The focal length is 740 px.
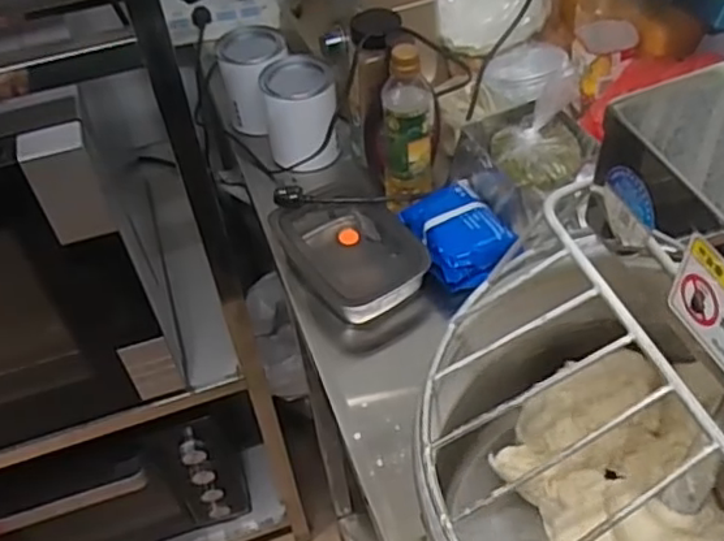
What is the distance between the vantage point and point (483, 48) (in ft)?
3.422

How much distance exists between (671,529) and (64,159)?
0.613 metres

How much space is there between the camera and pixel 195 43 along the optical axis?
1.234 metres

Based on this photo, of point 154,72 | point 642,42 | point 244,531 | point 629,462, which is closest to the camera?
point 629,462

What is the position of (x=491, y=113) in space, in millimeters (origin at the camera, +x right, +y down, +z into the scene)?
(174, -210, 991)

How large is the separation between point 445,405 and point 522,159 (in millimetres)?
435

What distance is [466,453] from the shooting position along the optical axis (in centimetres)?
55.6

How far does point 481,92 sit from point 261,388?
520mm

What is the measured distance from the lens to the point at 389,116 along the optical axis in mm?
854

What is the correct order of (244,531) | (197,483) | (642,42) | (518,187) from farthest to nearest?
(244,531), (197,483), (642,42), (518,187)

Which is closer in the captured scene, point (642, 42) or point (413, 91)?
point (413, 91)

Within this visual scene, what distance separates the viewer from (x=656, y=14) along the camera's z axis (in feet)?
3.038

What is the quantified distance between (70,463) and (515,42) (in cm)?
88.5

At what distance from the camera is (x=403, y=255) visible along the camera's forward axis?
3.107 ft

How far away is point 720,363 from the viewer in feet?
1.077

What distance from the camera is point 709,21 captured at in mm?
738

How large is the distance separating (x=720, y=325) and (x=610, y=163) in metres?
0.098

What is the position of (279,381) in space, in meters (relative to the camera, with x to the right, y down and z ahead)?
(-0.142, 0.191, 1.267)

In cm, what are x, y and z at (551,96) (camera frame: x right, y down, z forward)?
(22.3, -20.5, 87.0)

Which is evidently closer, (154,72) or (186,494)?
(154,72)

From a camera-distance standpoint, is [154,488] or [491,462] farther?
[154,488]

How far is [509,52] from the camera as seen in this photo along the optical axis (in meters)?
1.031

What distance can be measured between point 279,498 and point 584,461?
950 millimetres
